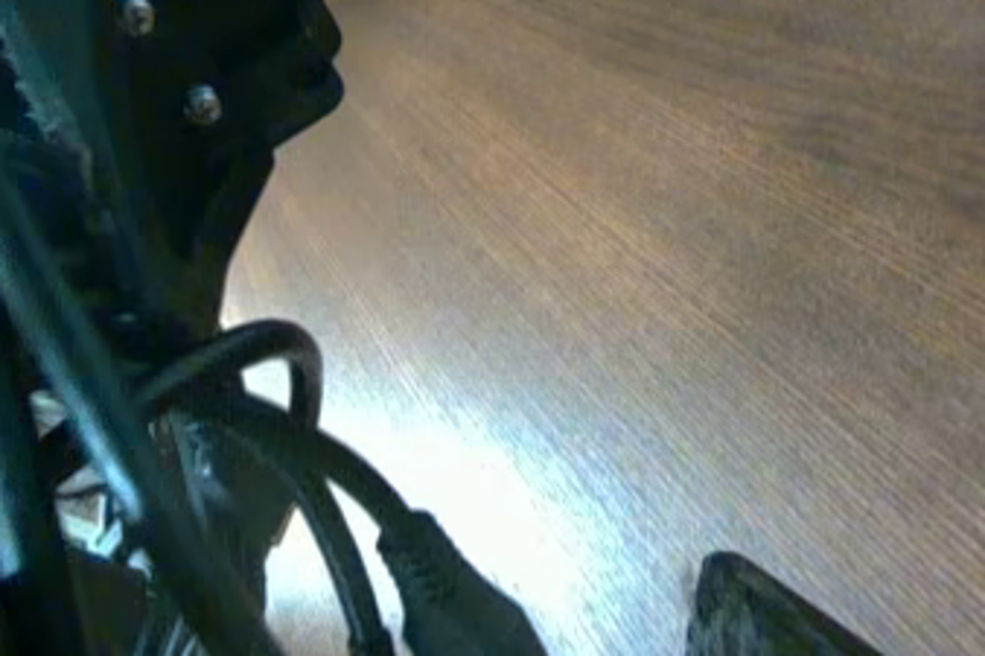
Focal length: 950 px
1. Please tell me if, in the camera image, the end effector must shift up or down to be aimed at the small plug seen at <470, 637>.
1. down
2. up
1. down
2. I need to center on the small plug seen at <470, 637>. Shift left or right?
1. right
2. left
1. right
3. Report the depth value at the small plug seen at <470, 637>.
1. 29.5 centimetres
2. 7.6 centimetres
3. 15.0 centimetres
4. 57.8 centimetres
3. 15.0 centimetres
